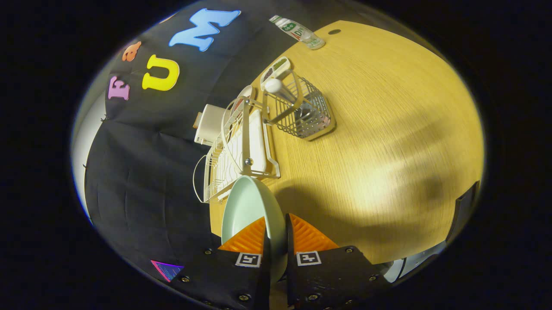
Of the spot at pixel (x=362, y=109) and the spot at pixel (x=193, y=96), the camera is farther from the spot at pixel (x=193, y=96).
The estimated depth of the spot at pixel (x=371, y=145) from the camera is 6.6 in.
The depth at the spot at pixel (x=283, y=143) is 12.3 in.
The camera sees the spot at pixel (x=377, y=74) at a depth of 6.2 in.
The z-distance from the camera to the spot at pixel (x=346, y=197) is 7.2 in.
The spot at pixel (x=167, y=204) appears at a camera distance of 29.1 in.
Measured point to point, the spot at pixel (x=346, y=197) and the spot at pixel (x=283, y=143) are 7.5 in apart.
